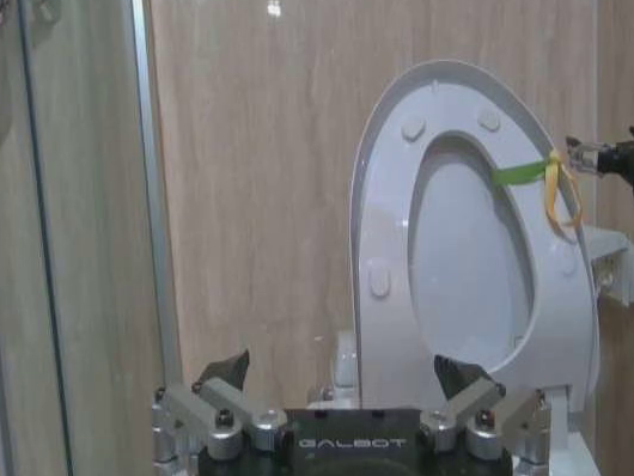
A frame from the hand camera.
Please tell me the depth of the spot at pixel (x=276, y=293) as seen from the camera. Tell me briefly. Estimated at 96 centimetres.
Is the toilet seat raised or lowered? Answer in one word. Raised
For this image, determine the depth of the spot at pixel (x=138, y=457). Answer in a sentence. The camera is 88 centimetres from the spot at pixel (x=138, y=457).
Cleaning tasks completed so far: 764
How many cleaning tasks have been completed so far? 764 tasks
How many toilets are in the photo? There is one toilet.
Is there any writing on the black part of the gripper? Yes, there is.
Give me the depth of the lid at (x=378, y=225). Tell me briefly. Maybe 62 centimetres.
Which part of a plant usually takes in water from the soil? The roots
